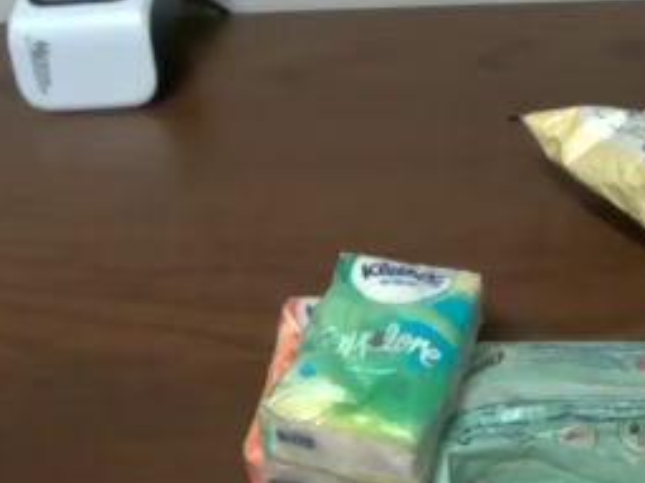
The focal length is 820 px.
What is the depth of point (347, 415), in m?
0.239
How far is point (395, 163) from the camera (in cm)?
43.9
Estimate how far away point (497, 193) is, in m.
0.409
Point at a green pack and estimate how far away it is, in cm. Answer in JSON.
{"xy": [355, 408], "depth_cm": 24.0}
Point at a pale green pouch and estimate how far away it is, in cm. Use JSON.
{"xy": [613, 428], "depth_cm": 24.9}
